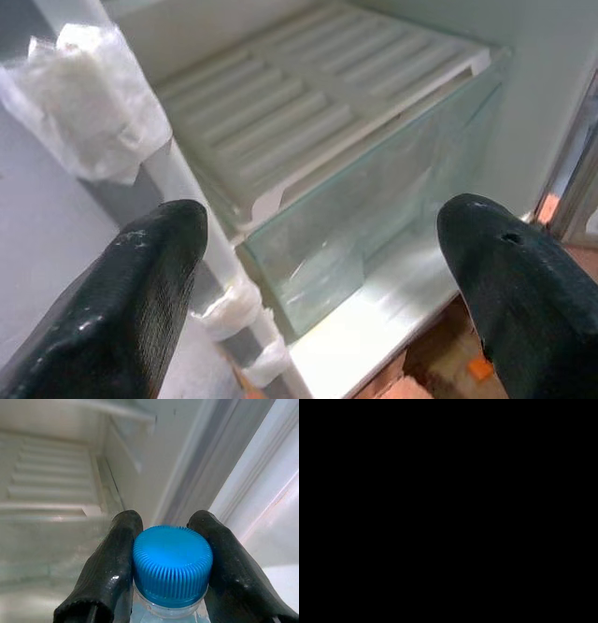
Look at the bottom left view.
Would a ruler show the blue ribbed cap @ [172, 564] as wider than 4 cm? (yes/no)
no

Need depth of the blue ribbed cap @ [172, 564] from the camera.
Around 0.063 m.

